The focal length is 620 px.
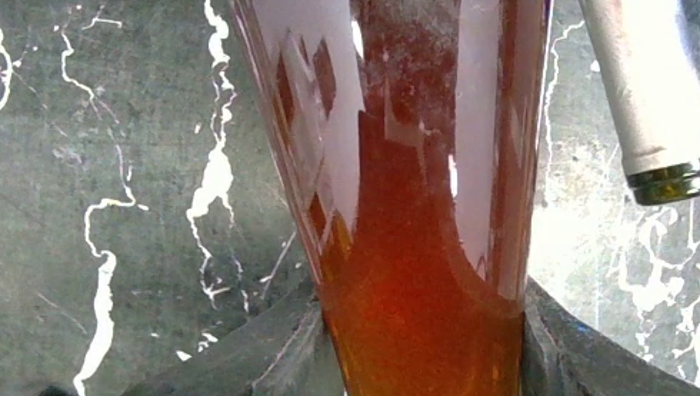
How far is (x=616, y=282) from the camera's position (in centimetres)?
25.7

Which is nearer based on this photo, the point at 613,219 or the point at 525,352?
the point at 525,352

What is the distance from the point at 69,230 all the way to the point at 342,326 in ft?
0.571

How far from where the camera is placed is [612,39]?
0.575ft

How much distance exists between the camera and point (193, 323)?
250 millimetres

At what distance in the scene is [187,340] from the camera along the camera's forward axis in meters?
0.249

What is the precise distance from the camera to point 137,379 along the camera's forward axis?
0.813ft

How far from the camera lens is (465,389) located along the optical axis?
0.339ft

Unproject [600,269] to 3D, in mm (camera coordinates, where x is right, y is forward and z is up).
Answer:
(109, 257, -31)

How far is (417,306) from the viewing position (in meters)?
0.100

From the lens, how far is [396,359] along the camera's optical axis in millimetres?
104

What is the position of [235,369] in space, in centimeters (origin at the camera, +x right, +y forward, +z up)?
(-1.5, 8.6, -2.3)

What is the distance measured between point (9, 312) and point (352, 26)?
8.31 inches

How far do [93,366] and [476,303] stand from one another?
193mm

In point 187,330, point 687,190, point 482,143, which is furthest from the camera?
point 187,330

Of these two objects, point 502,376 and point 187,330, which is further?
point 187,330

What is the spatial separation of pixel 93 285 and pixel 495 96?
0.200m

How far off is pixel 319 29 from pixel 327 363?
5.9 cm

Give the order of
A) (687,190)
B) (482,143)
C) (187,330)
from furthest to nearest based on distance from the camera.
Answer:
(187,330) → (687,190) → (482,143)

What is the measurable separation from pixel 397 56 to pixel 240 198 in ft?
0.557

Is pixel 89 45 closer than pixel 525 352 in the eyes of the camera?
No

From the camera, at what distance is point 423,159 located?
95 mm

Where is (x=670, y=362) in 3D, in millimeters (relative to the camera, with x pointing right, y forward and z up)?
(143, 257, -73)
